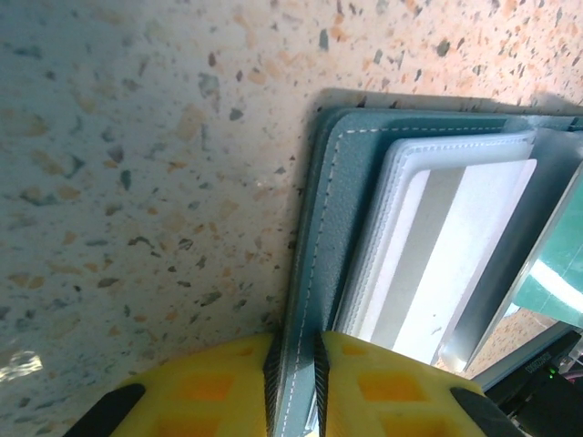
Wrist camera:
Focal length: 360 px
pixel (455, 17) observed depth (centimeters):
7.1
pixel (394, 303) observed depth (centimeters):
9.3
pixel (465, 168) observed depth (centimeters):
7.9
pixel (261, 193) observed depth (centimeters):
6.6
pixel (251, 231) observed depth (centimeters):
7.0
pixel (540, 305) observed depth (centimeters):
16.1
